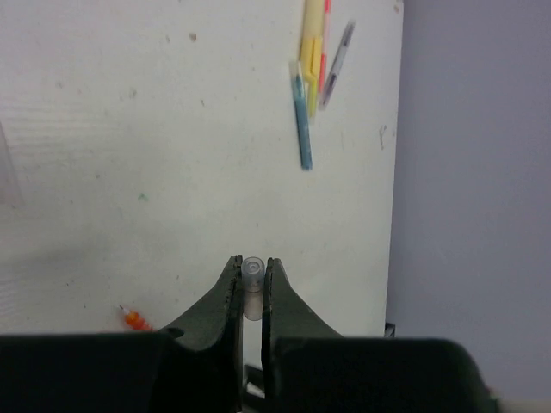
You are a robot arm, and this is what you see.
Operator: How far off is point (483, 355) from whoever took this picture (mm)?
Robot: Approximately 691 mm.
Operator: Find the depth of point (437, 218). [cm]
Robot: About 70.8 cm.
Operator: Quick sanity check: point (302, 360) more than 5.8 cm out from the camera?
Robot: Nope.
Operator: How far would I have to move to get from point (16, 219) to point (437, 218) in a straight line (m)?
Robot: It's about 0.714 m.
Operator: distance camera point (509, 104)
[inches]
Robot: The depth is 24.2 in.
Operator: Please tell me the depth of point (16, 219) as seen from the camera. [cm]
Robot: Roughly 16.9 cm.
